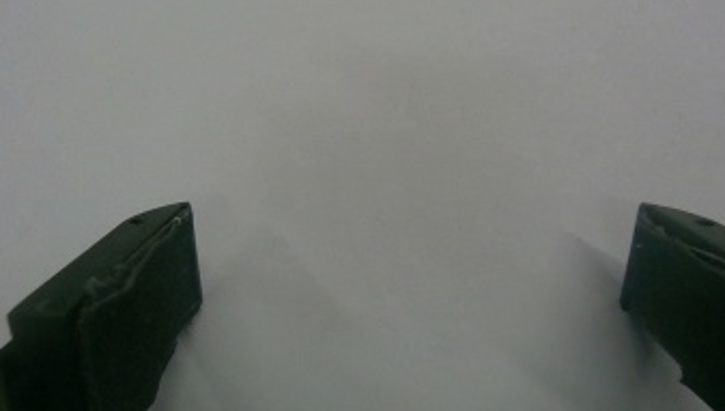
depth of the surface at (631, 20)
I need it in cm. 13.7 cm.
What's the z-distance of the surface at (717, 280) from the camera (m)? 0.064 m.
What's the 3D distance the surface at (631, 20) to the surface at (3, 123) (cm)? 18.4 cm.
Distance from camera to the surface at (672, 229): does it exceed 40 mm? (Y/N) Y.
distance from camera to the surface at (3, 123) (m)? 0.131 m.
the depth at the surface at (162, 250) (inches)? 2.9 in.
